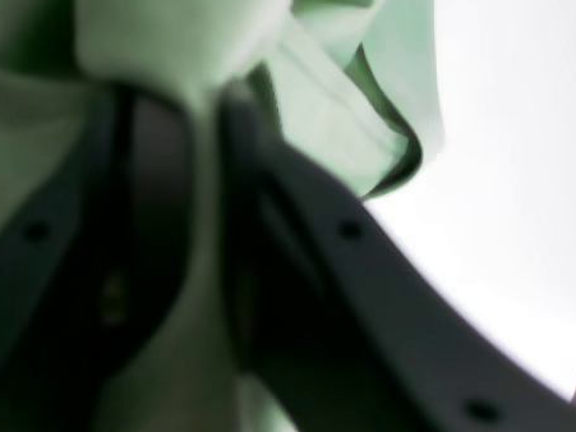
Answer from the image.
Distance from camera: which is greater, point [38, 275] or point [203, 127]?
Point [203, 127].

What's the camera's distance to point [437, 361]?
Around 2.7 inches.

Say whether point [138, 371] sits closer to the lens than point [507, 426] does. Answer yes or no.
No.

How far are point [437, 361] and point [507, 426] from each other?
Around 0.3 inches.

